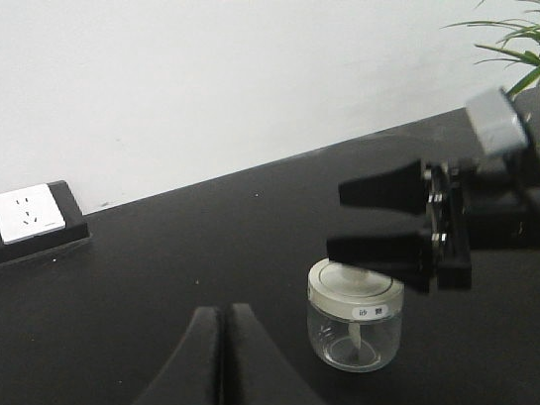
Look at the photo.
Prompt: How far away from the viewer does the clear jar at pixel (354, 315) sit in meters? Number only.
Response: 0.388

